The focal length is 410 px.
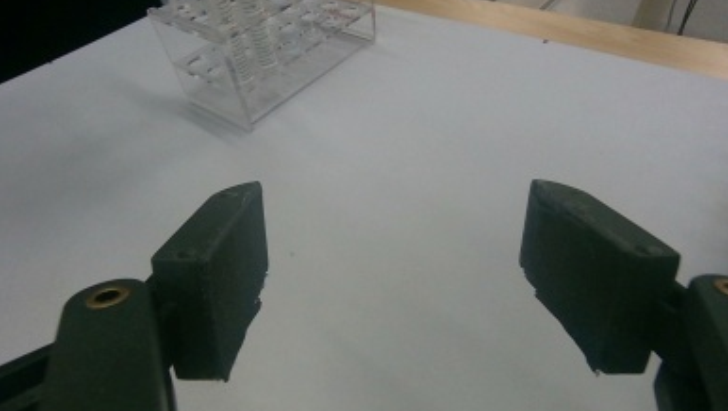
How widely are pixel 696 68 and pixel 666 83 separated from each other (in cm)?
7.7

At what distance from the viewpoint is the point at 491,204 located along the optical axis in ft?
0.771

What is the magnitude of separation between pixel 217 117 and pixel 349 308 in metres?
0.199

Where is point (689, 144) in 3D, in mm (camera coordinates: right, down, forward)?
(202, -38, 252)

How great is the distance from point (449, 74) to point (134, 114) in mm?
256

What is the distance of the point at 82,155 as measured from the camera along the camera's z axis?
0.302 m

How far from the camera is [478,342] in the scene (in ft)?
0.598

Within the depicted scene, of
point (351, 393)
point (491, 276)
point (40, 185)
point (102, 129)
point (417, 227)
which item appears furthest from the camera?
point (102, 129)

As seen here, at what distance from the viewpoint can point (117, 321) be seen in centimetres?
6.2

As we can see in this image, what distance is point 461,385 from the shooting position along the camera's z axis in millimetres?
171

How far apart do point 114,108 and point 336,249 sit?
0.819ft

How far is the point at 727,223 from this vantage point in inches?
8.31

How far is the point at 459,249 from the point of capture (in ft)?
0.711

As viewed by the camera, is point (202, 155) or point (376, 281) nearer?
point (376, 281)

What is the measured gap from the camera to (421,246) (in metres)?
0.220

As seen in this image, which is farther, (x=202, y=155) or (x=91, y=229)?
(x=202, y=155)

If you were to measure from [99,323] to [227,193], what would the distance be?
0.130 ft

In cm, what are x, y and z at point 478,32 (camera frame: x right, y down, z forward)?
(10.2, -15.5, 36.9)

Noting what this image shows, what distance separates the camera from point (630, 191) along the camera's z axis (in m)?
0.232

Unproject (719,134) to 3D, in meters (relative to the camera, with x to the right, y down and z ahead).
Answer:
(0.223, -0.044, 0.255)

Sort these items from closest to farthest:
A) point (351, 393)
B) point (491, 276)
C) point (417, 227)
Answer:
point (351, 393) → point (491, 276) → point (417, 227)

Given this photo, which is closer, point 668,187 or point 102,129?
point 668,187

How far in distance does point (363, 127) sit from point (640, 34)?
0.964 feet
